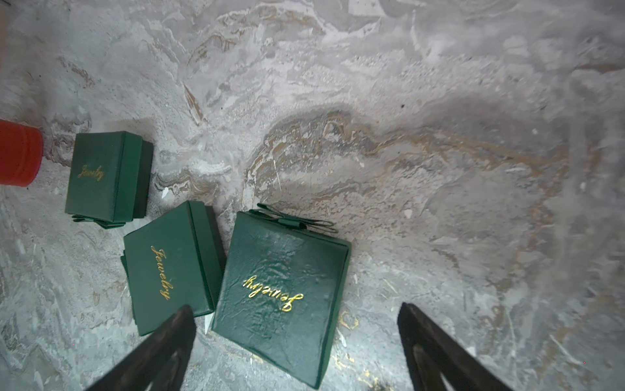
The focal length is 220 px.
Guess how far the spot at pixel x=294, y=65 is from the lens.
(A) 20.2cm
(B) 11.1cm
A
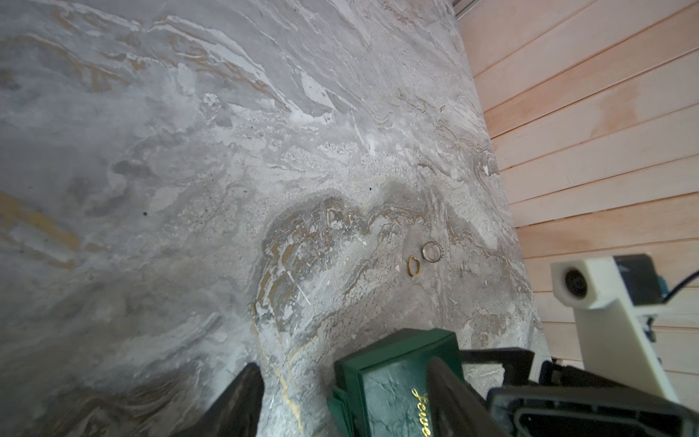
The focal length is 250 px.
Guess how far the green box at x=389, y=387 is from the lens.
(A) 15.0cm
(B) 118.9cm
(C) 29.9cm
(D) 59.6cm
A
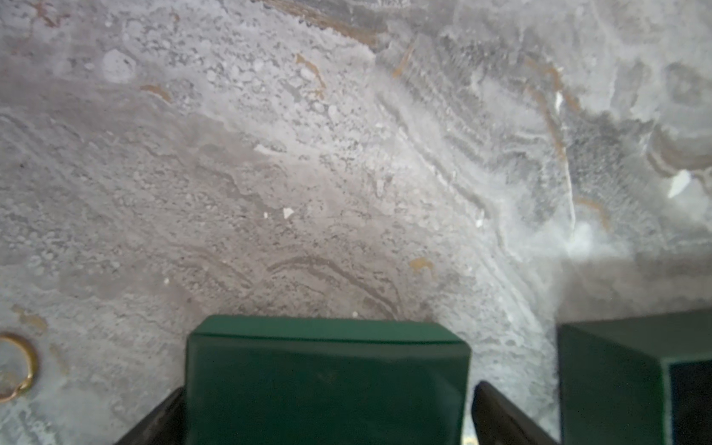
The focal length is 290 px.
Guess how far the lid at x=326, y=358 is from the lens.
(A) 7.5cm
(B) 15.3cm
A
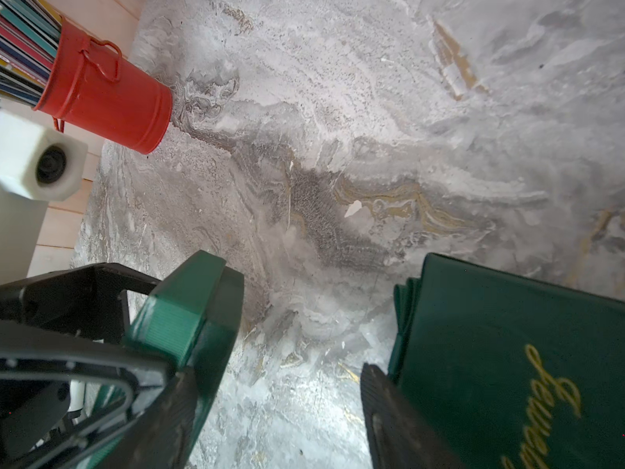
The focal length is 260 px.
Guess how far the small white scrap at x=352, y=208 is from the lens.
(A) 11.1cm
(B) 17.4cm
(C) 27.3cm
B
